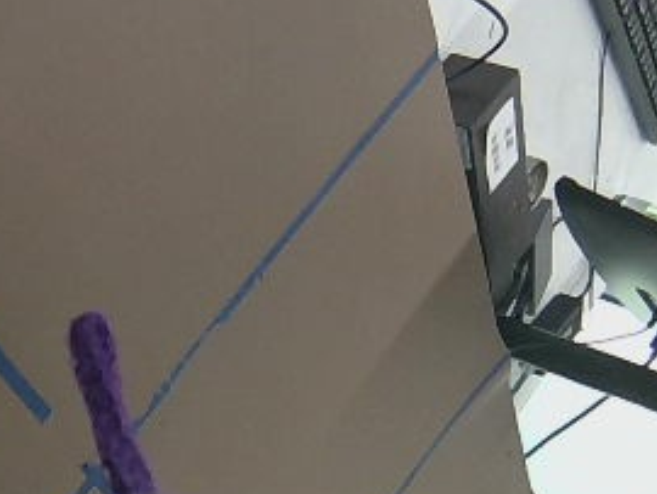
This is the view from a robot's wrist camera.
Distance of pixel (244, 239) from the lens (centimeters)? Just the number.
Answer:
74
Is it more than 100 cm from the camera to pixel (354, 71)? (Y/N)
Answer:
N.
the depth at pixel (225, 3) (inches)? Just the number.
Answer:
26
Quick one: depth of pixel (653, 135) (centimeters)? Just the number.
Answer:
156
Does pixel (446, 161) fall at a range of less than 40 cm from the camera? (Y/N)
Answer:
N.
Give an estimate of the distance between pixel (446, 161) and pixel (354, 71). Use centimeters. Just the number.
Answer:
18
